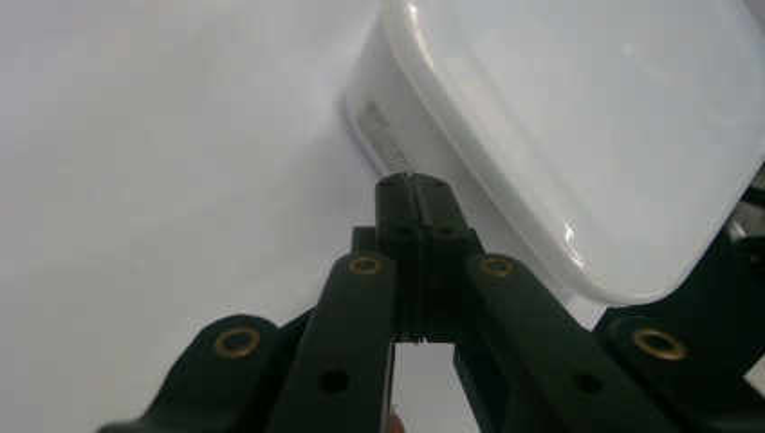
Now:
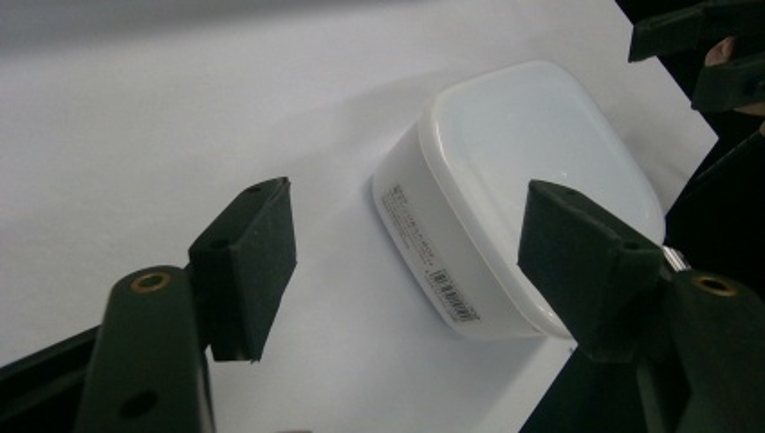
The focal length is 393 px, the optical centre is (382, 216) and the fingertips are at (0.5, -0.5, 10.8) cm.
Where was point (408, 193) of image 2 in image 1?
[385, 111]
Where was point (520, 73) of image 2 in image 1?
out of view
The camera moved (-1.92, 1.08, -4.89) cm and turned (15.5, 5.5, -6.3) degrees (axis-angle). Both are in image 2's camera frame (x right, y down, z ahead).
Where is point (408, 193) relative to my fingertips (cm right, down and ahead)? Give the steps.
Same point in image 1: (385, 111)
Lens distortion: small
With the camera's turn undone = (385, 111) rotated by (-15.5, -5.5, 6.3) degrees = (353, 218)
Parallax in x = 353 − 408 = -55 px
Pixels from centre = 353 − 382 = -29 px
Depth = (focal length × move right − pixels from centre × move ahead) / parallax = (393 × (-1.92) − (-29) × (-4.89)) / (-55) = (-754.56 − 141.81) / (-55) = -896.37 / (-55) = 16.3 cm
Right of the camera = (x − centre x) × depth / focal length = (408 − 382) × 16.3 / 393 = 1.1 cm
Down from the camera = (y − centre y) × depth / focal length = (193 − 216) × 16.3 / 393 = -1.0 cm
Offset = (right, down, depth) − fingertips = (1.1, -1.0, 16.3) − (0.5, -0.5, 10.8) = (0.6, -0.5, 5.5) cm
If I closed now, would that point be between the fingertips? no
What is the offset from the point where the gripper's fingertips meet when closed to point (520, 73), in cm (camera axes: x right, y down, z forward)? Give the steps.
Same point in image 1: out of view, so can't triangulate
Depth ≈ 18.6 cm
Right of the camera = (x − centre x) × depth / focal length = (520 − 382) × 18.6 / 393 = 6.5 cm
Down from the camera = (y − centre y) × depth / focal length = (73 − 216) × 18.6 / 393 = -6.8 cm
Offset = (right, down, depth) − fingertips = (6.5, -6.8, 18.6) − (0.5, -0.5, 10.8) = (6.0, -6.3, 7.8) cm
If I closed now, would that point be between the fingertips? no
